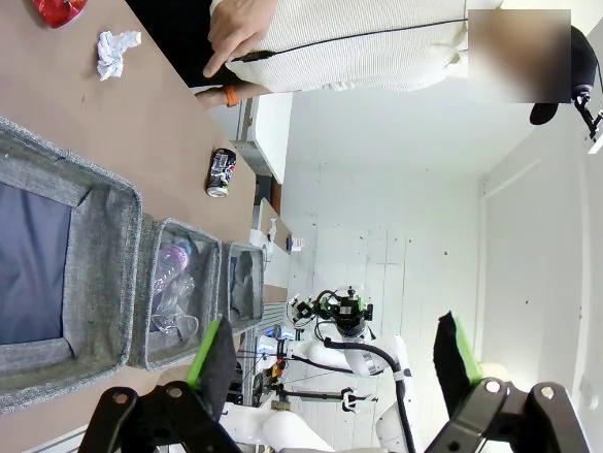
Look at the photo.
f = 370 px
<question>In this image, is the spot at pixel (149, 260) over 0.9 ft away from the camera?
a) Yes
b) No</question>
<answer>a</answer>
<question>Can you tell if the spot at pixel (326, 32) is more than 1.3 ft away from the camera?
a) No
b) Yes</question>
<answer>b</answer>
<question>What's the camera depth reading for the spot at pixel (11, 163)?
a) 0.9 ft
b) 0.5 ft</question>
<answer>a</answer>
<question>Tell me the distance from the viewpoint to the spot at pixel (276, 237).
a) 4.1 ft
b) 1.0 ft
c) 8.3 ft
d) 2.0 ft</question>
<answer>c</answer>
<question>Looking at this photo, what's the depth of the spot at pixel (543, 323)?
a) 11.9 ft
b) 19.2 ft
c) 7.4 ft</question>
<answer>c</answer>
